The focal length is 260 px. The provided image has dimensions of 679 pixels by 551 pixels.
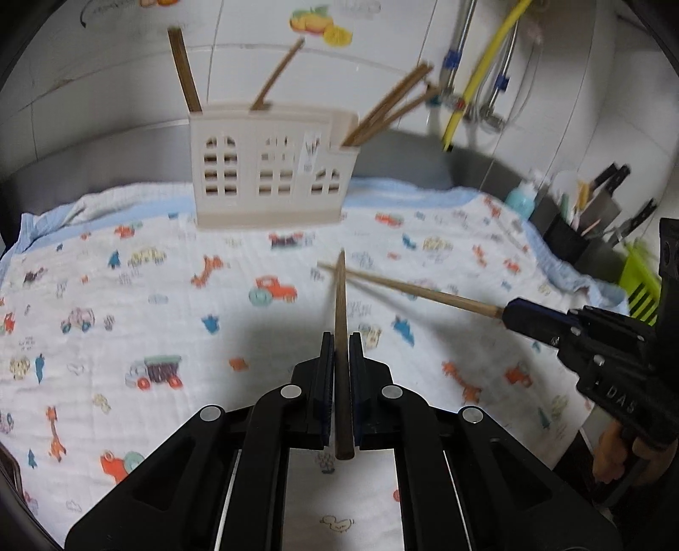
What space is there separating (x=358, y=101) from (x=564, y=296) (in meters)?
0.516

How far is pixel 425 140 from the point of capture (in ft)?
1.448

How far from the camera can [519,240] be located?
45.1 centimetres

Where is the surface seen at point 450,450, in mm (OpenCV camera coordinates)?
(34, 55, 63)

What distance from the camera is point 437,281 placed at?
308 millimetres

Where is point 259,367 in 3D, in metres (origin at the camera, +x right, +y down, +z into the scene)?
(-0.064, 0.072, 0.187)

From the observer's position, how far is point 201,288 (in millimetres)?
225

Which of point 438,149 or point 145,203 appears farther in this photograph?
point 438,149

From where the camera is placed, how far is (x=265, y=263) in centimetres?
26.7

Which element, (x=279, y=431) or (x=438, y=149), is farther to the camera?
(x=438, y=149)

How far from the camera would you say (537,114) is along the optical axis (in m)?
0.401

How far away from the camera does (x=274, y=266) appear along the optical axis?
0.266m

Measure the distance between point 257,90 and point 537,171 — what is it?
55.5cm

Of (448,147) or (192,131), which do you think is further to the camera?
(448,147)

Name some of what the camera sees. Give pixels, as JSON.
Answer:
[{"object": "chopstick", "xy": [340, 305]}]

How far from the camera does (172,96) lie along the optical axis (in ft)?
0.792

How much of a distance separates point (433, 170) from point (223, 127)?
0.437 metres

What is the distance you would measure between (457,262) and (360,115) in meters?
0.290
